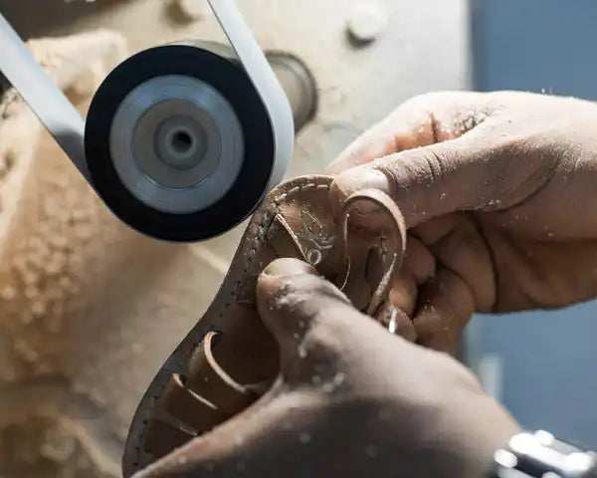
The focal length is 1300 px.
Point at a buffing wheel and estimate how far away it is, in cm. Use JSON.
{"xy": [180, 142], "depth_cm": 46.9}
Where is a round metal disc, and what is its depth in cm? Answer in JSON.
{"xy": [176, 143], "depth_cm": 46.9}
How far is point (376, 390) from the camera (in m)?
0.381
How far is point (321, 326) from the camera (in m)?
0.398
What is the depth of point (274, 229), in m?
0.458
